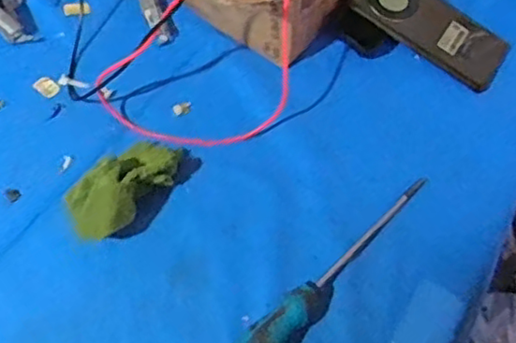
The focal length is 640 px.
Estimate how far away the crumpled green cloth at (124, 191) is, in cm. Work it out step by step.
Edge pixels: (81, 238), (178, 148)
Real size ≈ 11.3 cm
Apparent size = √((178 - 81)² + (238 - 148)²) = 132 px
Distance = focal length · real size / apparent size = 640 · 11.3 / 132 = 54.8 cm
